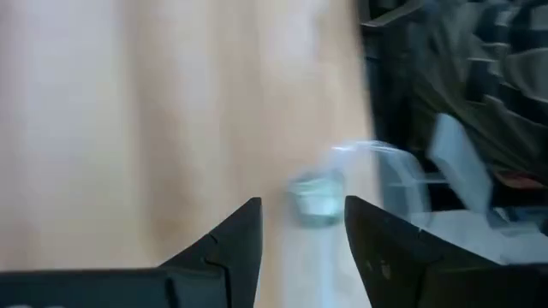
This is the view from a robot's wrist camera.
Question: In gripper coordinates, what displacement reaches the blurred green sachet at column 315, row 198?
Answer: 1.8 centimetres right / 4.2 centimetres down / 8.3 centimetres forward

